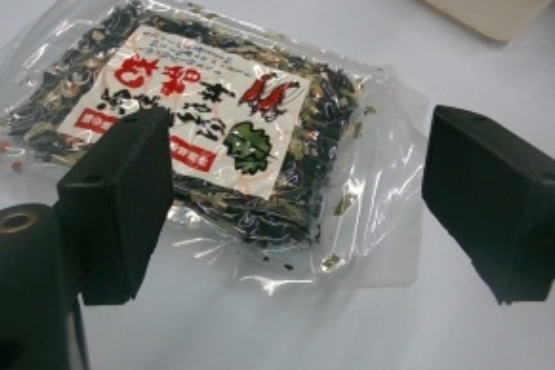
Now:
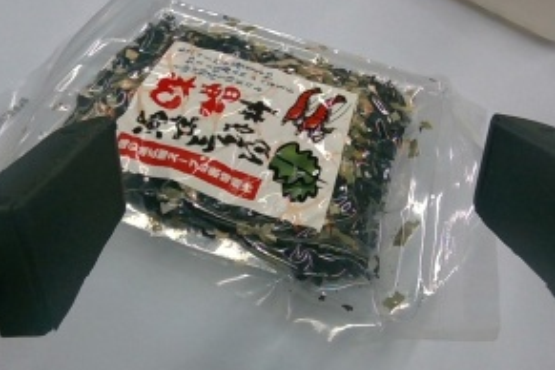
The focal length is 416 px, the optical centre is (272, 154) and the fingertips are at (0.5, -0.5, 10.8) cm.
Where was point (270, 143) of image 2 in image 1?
[225, 122]
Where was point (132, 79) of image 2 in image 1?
[98, 58]
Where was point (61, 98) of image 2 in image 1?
[28, 74]
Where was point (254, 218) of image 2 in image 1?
[208, 188]
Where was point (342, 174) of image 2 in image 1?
[291, 151]
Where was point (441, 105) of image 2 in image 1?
[386, 93]
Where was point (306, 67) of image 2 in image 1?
[263, 54]
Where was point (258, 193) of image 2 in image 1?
[212, 166]
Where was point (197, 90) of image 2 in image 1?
[159, 71]
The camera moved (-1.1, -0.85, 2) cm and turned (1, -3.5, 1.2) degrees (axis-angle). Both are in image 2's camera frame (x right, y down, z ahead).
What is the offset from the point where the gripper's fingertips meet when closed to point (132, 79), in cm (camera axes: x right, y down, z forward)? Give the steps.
In image 1: (98, 58)
Lens distortion: small
Corrected for the turn = (98, 58) rotated by (-1, 3.5, -1.2) degrees = (126, 71)
Shift in y = 71 - 79 = -8 px, too small to triangulate
Estimated depth ≈ 24.0 cm
Right of the camera = (x - centre x) × depth / focal length = (132 - 272) × 24.0 / 416 = -8.1 cm
Down from the camera = (y - centre y) × depth / focal length = (79 - 154) × 24.0 / 416 = -4.3 cm
From the fingertips = (right, down, depth) - fingertips = (-8.1, -4.3, 24.0) - (0.5, -0.5, 10.8) = (-8.6, -3.8, 13.2) cm
Between the fingers? no
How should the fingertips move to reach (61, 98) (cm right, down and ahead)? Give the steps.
In image 1: (28, 74)
Lens distortion: small
Corrected for the turn = (28, 74) rotated by (-1, 3.5, -1.2) degrees = (60, 89)
Shift in y = 89 - 98 = -9 px, too small to triangulate
Estimated depth ≈ 22.8 cm
Right of the camera = (x - centre x) × depth / focal length = (61 - 272) × 22.8 / 416 = -11.6 cm
Down from the camera = (y - centre y) × depth / focal length = (98 - 154) × 22.8 / 416 = -3.1 cm
From the fingertips = (right, down, depth) - fingertips = (-11.6, -3.1, 22.8) - (0.5, -0.5, 10.8) = (-12.1, -2.6, 12.0) cm
Between the fingers? no
